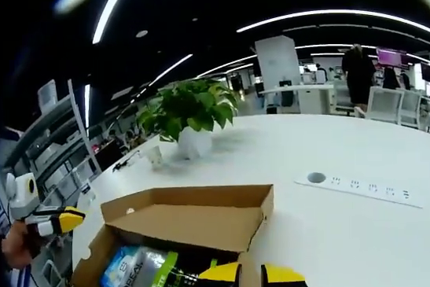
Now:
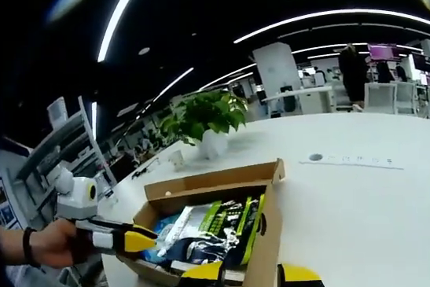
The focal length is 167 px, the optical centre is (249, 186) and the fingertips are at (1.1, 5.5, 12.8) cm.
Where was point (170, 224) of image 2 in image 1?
[130, 256]
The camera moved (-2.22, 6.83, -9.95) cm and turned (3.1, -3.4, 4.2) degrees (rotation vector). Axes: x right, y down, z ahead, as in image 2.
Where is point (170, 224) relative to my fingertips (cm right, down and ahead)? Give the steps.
In image 1: (130, 256)
Lens distortion: too large to triangulate
Estimated depth ≈ 32.4 cm
Right of the camera ≈ -17.0 cm
Down from the camera ≈ 8.2 cm
Offset = (right, down, depth) - fingertips = (-17.0, 8.2, 32.4) - (1.1, 5.5, 12.8) = (-18.1, 2.7, 19.6) cm
Would closing now pinch that exact spot? no
